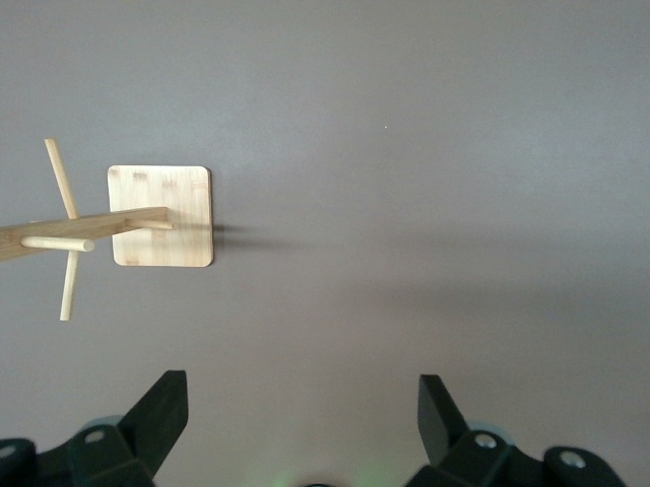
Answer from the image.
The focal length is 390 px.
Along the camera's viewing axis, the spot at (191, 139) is 61 cm out.
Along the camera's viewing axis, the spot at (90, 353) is 68 cm out.
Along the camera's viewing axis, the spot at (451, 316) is 65 cm out.
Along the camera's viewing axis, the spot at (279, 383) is 68 cm out.
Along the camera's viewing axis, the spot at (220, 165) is 62 cm out.
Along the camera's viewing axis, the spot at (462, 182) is 62 cm out.
